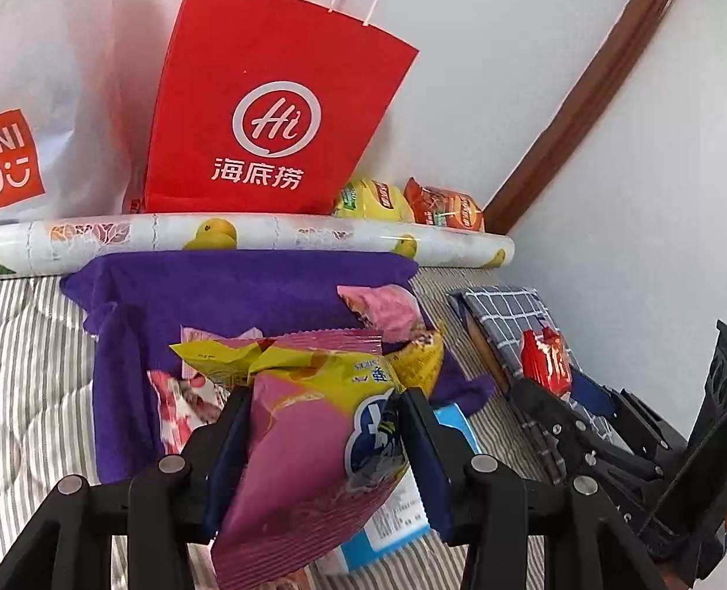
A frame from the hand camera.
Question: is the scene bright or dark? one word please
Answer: bright

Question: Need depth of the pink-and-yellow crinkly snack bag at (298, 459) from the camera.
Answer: 0.080 m.

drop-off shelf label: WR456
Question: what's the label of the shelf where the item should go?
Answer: the item should go to the shelf labelled WR456.

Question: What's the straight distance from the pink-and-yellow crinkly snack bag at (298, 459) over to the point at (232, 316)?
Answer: About 0.259 m apart.

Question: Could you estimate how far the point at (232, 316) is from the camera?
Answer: Estimated at 0.316 m.

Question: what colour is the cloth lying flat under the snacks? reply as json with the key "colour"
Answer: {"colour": "purple"}

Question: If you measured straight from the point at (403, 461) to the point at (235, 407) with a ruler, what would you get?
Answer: roughly 0.055 m

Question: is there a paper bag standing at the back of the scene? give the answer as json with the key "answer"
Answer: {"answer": "yes"}

